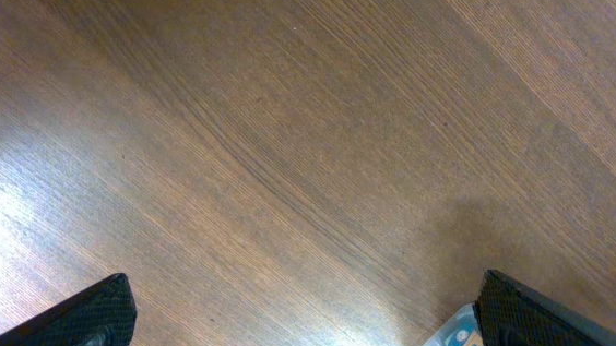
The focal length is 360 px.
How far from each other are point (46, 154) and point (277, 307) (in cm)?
29.2

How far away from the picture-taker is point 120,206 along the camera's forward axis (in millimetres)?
373

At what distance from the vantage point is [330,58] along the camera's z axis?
0.363m

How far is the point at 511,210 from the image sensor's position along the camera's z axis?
15.57 inches

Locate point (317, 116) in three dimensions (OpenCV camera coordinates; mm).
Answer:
(10, -59, 370)

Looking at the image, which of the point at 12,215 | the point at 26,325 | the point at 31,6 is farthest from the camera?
the point at 12,215

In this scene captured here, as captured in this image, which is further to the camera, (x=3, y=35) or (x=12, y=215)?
(x=12, y=215)

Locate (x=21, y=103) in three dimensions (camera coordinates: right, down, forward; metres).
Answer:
(-0.289, -0.070, 0.353)

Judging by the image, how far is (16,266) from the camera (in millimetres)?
376

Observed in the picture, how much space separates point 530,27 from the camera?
37.8 cm

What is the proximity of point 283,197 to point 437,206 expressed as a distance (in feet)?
0.555

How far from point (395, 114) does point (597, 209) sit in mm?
262

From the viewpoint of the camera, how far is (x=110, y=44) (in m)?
0.350

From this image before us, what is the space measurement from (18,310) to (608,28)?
0.714m

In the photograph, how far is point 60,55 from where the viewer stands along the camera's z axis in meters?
0.348

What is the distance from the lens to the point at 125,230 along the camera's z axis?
1.235ft

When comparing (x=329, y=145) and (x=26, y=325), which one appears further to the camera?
(x=329, y=145)

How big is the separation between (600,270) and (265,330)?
394 millimetres

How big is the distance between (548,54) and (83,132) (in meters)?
0.503

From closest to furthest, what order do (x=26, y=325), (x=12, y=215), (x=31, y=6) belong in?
(x=26, y=325)
(x=31, y=6)
(x=12, y=215)

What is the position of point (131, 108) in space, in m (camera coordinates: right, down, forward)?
(-0.180, -0.066, 0.359)

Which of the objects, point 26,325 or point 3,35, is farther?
point 3,35

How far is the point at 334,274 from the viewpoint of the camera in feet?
1.296
